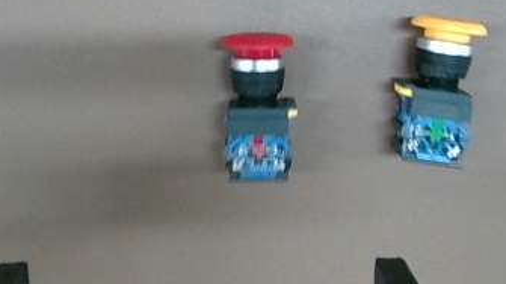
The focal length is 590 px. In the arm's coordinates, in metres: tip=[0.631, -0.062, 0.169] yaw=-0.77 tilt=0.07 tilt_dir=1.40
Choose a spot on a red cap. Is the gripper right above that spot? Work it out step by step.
Red cap: pixel (248, 46)
Spot straight below the gripper: (229, 152)
Error right in the image: about 0.011 m
Error up in the image: about 0.057 m
Image right, in the arm's axes = (cos(yaw), sin(yaw)) = (cos(-0.77), sin(-0.77)) = (0.718, -0.696)
Image up, in the arm's axes = (-sin(yaw), cos(yaw)) = (0.696, 0.718)
Move = error right * image right + error up * image up = 0.011 * (0.718, -0.696) + 0.057 * (0.696, 0.718) = (0.048, 0.033) m
Goal = tip + move = (0.631, -0.062) + (0.048, 0.033) = (0.679, -0.029) m
Length of the move = sqrt(0.048^2 + 0.033^2) = 0.058 m
Lined up (within 0.02 m)? 0.058 >= 0.02, so no
